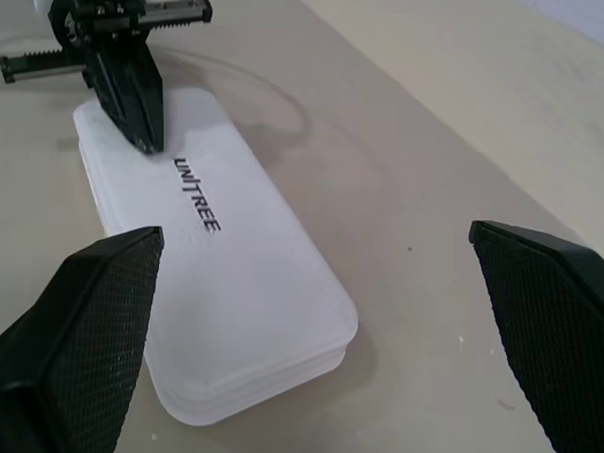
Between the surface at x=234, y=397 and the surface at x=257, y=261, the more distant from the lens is the surface at x=257, y=261.
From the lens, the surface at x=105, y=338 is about 70 mm away.
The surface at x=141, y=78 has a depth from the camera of 233 mm.
